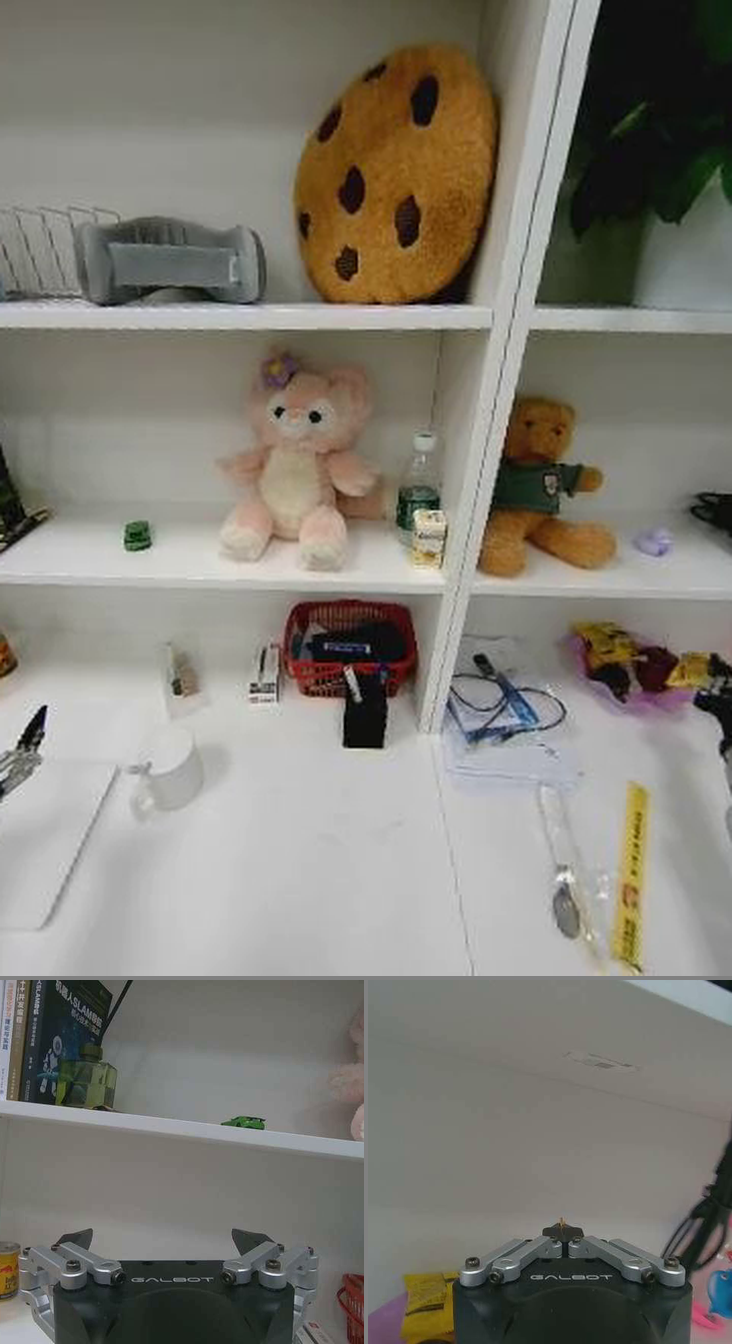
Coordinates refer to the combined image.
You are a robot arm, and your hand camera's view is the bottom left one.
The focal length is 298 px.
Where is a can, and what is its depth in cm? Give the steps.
Location: (4, 1270)
Edge pixels: (4, 1298), (9, 1241)
Size in pixels = sqrt((9 - 4)^2 + (1298 - 1241)^2) = 57 px
True size ≈ 10.1 cm
Distance = focal length * true size / size in pixels = 298 * 10.1 / 57 = 52.8 cm
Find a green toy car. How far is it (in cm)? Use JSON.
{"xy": [244, 1121], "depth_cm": 42.0}
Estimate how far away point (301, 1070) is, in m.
0.563
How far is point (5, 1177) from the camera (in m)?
0.663
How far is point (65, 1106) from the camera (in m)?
0.511
